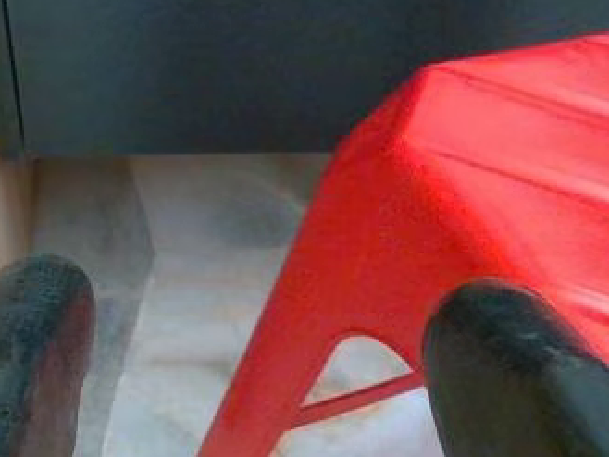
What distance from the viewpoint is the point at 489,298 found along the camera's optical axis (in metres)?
0.095

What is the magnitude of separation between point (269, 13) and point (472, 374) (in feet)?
1.346

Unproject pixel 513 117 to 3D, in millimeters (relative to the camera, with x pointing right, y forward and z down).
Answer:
(64, 248, -35)

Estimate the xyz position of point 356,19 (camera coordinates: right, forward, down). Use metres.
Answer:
(0.030, 0.488, -0.131)

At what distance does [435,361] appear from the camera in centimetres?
10.4

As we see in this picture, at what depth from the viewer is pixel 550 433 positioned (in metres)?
0.072

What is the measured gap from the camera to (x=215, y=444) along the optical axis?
1.453 ft

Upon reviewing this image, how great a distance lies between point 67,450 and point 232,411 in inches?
12.95

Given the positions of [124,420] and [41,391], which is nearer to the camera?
[41,391]

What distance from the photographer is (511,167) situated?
23.0 centimetres

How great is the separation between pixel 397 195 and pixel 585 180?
54 mm

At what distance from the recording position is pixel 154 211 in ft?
2.654

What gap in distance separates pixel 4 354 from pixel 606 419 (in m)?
0.056

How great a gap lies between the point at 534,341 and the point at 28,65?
0.441 m

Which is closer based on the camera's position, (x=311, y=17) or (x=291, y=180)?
(x=311, y=17)

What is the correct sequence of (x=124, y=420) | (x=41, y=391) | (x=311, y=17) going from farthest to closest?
(x=124, y=420) → (x=311, y=17) → (x=41, y=391)

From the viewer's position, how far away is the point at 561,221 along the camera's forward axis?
0.215 meters

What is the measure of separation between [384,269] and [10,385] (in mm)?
197

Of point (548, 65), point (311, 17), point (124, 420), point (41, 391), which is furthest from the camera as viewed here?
point (124, 420)

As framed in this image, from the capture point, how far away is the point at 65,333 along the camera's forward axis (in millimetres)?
84

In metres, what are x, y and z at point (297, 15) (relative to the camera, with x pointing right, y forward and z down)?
(-0.007, 0.476, -0.132)

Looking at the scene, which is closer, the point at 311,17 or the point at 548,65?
the point at 548,65

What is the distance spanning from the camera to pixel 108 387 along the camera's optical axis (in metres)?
0.645
